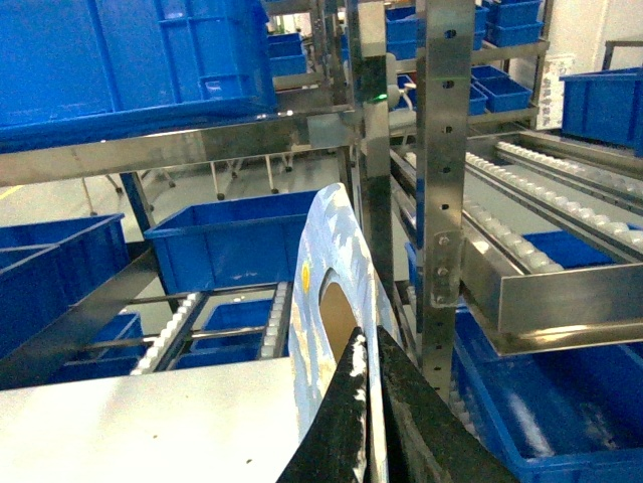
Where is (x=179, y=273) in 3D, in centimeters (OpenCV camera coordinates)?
(-38.1, 5.7, 102.1)

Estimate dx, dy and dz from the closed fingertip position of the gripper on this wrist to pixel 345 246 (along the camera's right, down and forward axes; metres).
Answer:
(-0.004, -0.024, 0.019)

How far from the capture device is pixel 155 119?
427mm

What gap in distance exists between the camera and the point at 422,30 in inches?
16.70

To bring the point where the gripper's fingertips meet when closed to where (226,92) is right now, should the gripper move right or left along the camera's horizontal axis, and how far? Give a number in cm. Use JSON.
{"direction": "left", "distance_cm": 11.3}

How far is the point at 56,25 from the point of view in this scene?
37.9cm

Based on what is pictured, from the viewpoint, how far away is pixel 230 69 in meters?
0.399

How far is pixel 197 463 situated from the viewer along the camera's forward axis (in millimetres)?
471

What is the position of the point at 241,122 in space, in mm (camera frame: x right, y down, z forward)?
(-91, -133, 418)

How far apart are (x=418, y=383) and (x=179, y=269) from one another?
40.13 inches

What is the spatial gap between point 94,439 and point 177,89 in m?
0.449

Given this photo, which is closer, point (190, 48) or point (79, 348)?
point (190, 48)

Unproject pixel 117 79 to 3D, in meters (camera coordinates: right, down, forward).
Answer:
(-0.211, -0.169, 0.398)

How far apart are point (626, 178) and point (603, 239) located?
0.332 metres

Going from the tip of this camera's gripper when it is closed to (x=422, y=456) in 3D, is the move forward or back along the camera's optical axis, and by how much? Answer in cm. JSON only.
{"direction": "back", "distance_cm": 3.5}

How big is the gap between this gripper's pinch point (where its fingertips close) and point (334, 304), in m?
0.034

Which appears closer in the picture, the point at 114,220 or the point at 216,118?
the point at 216,118

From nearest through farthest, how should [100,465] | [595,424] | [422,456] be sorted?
[422,456], [100,465], [595,424]

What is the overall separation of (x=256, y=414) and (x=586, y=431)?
0.762 m

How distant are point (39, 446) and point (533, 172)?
3.684 ft

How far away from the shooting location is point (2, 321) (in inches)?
31.41

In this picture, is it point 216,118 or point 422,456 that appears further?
point 216,118

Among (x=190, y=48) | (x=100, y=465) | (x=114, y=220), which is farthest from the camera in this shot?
(x=114, y=220)

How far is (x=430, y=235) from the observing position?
0.533 m

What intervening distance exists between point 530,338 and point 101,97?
0.533 meters

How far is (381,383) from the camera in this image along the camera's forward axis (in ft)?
0.266

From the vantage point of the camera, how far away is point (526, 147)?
3.969 ft
